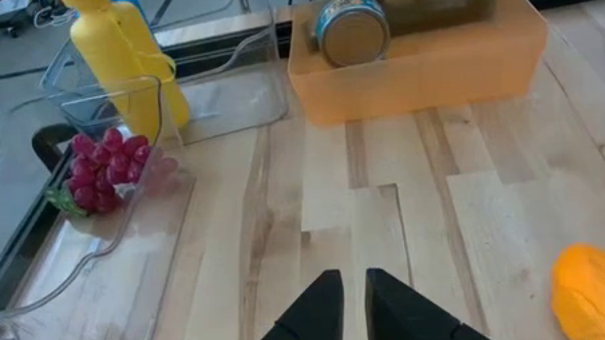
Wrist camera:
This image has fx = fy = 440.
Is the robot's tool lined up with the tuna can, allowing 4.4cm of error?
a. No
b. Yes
a

